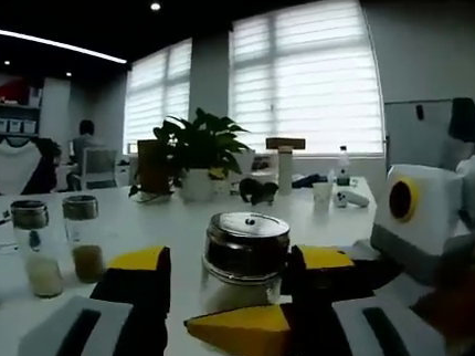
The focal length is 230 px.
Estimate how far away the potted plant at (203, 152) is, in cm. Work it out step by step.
Real size ≈ 28.7 cm
Edge pixels: (169, 166), (237, 140)
Size in pixels = √((237 − 169)² + (166 − 140)²) = 73 px
Depth = focal length × real size ÷ size in pixels = 230 × 28.7 ÷ 73 = 90.4 cm
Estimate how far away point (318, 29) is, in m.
2.196
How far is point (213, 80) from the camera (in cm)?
288.2
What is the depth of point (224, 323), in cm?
8.0
